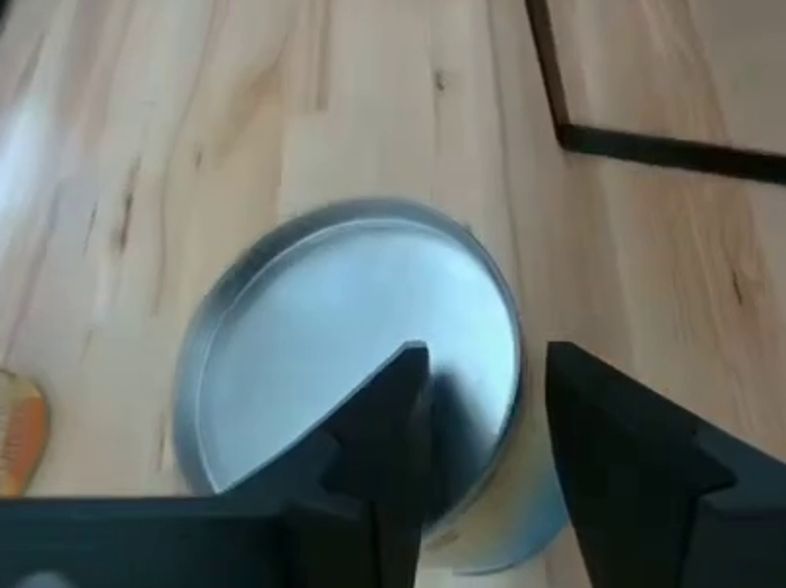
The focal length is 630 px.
(1) does the gripper's pointing line pass within 4.6 cm of the can at pixel (350,367)
Solution: Yes
